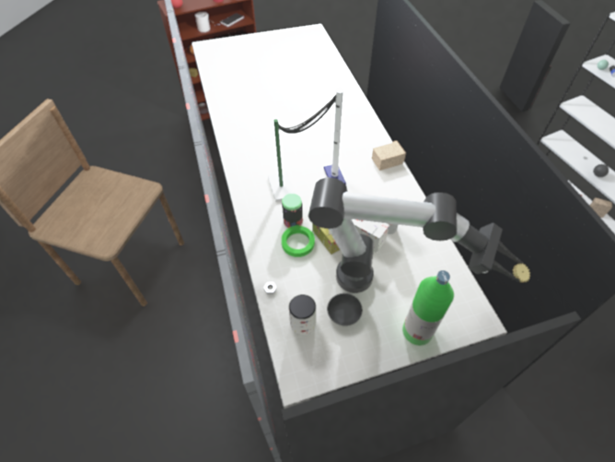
Tell me the distance from the camera to the box at x=388, y=156. Give it in m.
1.57 meters
Say whether the can at x=302, y=313 sits closer to the lens than the spot at x=45, y=432 does.
yes
Compared with the spot at x=346, y=226, is the spot at x=144, y=254 closer to the camera?
no
Is it the bottle at x=428, y=308 or the spot at x=349, y=84 that's closer to the camera?
the bottle at x=428, y=308
Which one is closer to the lens, the spot at x=523, y=269 or the spot at x=504, y=407, in this image?
the spot at x=523, y=269
Say the depth of the spot at x=71, y=160. Give it in m.
2.01 meters
I'm wondering how far the bottle at x=428, y=308 is from the can at x=302, y=313. Give it in m.
0.33 meters
Distance, the spot at x=504, y=407 to the box at x=388, y=156 in m?
1.24 meters
